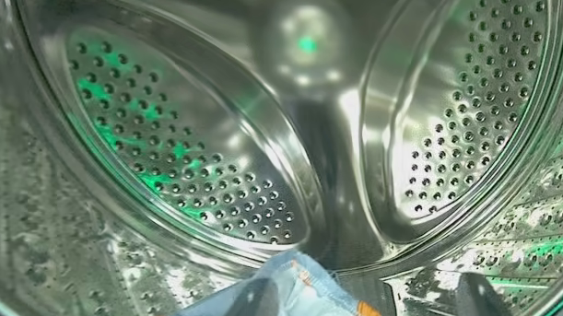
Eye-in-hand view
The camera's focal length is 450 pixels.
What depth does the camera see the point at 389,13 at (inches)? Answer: 15.8
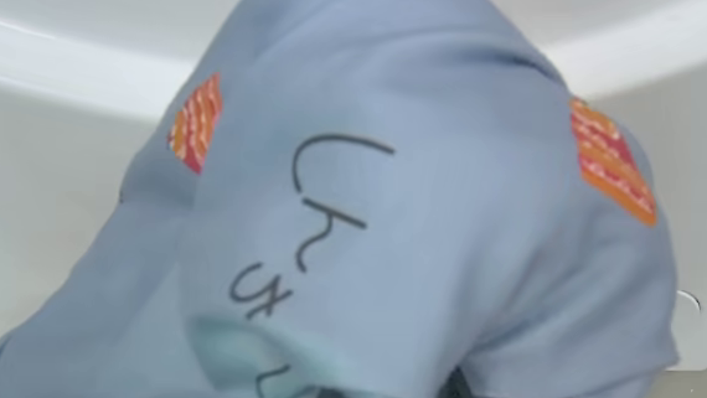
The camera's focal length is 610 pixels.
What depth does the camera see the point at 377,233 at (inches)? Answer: 3.4
